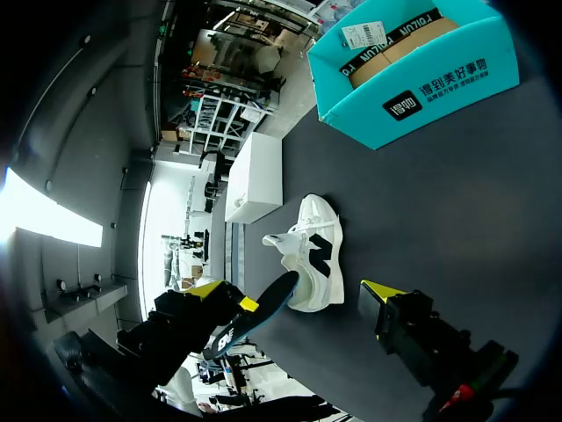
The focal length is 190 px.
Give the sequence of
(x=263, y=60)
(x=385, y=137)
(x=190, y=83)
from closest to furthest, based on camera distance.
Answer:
(x=385, y=137)
(x=190, y=83)
(x=263, y=60)

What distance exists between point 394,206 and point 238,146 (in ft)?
16.07

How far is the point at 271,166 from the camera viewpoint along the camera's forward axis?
696 mm

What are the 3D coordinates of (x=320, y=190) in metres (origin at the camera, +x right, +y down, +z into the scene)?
(0.073, -0.074, 0.513)

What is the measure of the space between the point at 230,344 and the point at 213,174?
3.68 metres

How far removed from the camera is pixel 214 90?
245.0 cm

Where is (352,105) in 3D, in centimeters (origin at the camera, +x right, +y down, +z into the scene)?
(9.0, -17.0, 23.8)

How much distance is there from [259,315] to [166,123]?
536.0 cm

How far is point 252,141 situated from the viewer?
672 millimetres

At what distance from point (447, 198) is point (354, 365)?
40.9cm

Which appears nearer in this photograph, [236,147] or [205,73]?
[205,73]

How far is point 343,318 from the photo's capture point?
38.0 centimetres

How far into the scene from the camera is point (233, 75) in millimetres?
2620

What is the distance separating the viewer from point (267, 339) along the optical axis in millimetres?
711

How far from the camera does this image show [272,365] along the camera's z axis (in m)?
2.18

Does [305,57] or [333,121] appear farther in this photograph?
[305,57]

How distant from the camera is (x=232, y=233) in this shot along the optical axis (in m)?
1.39
